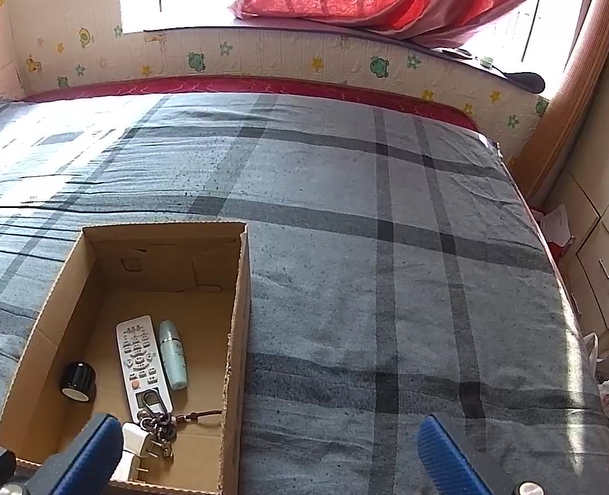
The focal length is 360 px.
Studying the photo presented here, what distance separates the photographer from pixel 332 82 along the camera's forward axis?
1.299 meters

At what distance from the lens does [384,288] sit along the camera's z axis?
0.506m

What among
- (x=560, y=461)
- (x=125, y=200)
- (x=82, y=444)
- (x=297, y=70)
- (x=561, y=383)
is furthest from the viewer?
(x=297, y=70)

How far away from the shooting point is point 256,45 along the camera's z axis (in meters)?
1.222

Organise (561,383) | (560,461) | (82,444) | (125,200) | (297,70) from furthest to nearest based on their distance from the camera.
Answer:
(297,70)
(125,200)
(561,383)
(560,461)
(82,444)

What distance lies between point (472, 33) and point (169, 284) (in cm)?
135.2

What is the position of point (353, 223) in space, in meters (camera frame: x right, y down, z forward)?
(0.083, -0.042, 0.609)

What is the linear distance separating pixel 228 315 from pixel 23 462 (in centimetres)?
29.5

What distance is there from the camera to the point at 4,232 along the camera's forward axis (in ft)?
1.759

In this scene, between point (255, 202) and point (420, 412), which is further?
point (255, 202)

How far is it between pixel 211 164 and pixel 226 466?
60.5cm

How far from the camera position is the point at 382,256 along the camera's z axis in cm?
55.6

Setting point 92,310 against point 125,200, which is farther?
point 125,200

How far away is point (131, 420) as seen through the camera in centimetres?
32.6

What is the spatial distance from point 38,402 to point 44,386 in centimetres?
2.0

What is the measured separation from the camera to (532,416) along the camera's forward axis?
360 mm

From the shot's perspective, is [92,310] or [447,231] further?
[447,231]

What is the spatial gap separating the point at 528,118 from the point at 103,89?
172.4 centimetres

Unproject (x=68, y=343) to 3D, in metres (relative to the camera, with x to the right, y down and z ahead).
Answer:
(-0.268, 0.100, 0.336)

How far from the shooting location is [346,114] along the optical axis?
92.7cm

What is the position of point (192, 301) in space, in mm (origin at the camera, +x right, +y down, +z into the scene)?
(-145, 68, 448)

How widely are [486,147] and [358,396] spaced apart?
2.721 ft

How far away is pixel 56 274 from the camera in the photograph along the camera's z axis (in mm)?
473
